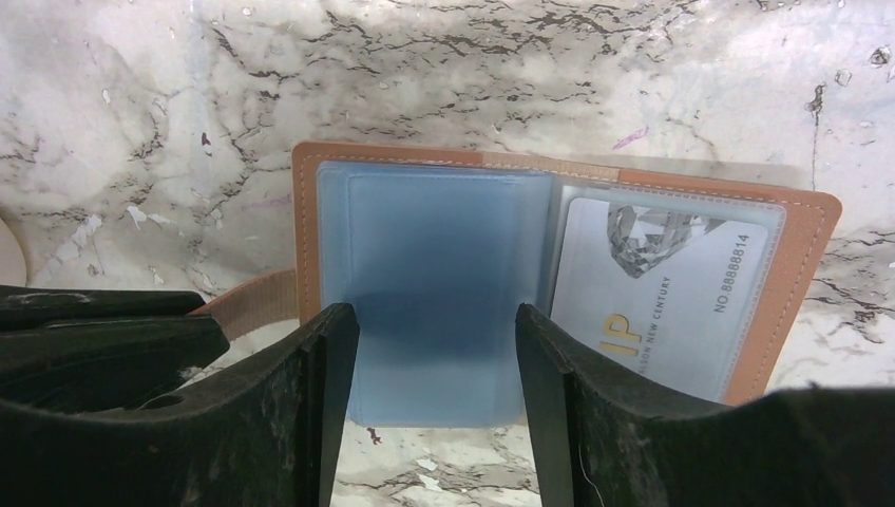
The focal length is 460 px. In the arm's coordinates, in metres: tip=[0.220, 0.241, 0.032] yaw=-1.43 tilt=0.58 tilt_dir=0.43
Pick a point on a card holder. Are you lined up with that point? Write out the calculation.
Card holder: at (445, 235)
Where the gripper would land: (436, 310)
Gap right in the picture ≈ 0.004 m
Gap up in the picture ≈ 0.026 m
Picture right, in the arm's axes = (cos(yaw), sin(yaw)) = (cos(-1.43), sin(-1.43)) = (0.140, -0.990)
Picture up, in the arm's axes = (-sin(yaw), cos(yaw)) = (0.990, 0.140)
Move = gap right * picture right + gap up * picture up = 0.004 * (0.140, -0.990) + 0.026 * (0.990, 0.140) = (0.026, 0.000) m
Target = tip + move = (0.220, 0.241) + (0.026, 0.000) = (0.246, 0.241) m
Length of the move = sqrt(0.026^2 + 0.000^2) = 0.026 m
Lined up (within 0.02 m)? 0.026 >= 0.02, so no
